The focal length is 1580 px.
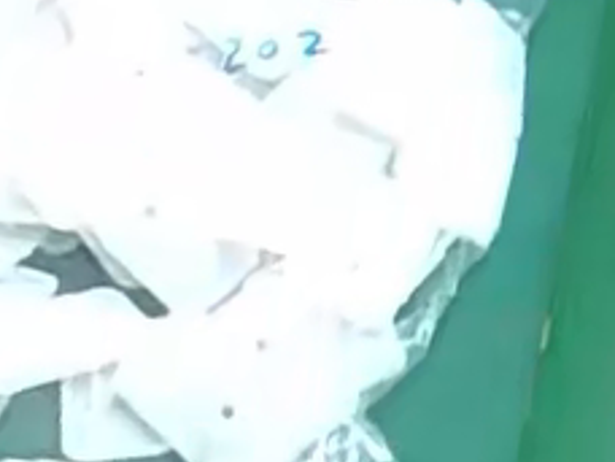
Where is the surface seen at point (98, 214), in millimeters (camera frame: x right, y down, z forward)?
(-84, -7, 654)

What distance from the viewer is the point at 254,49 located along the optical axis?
2.252 feet

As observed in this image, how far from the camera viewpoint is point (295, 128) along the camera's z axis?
0.656 m

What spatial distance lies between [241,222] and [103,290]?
0.204ft

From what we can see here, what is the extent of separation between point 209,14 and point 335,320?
0.588 ft

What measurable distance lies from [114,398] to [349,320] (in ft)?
0.300

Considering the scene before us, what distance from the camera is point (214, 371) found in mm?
592

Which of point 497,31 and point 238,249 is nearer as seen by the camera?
point 238,249

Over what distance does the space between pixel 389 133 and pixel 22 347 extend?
0.168 meters

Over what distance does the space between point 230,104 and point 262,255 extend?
102mm

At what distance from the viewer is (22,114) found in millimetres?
697

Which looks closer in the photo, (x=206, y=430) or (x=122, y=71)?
(x=206, y=430)

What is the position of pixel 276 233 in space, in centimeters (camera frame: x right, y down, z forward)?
(-1.2, 0.1, 61.3)

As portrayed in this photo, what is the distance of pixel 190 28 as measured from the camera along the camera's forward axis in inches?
27.96

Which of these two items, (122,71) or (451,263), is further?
(122,71)

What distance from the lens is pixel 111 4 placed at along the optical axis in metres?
0.729

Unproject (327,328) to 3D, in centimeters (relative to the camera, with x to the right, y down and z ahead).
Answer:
(0.8, 3.7, 59.8)

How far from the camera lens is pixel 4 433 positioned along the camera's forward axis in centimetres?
59.4

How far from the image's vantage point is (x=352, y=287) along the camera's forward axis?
600 millimetres

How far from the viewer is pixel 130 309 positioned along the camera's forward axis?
24.50 inches

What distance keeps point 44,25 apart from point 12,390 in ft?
0.621
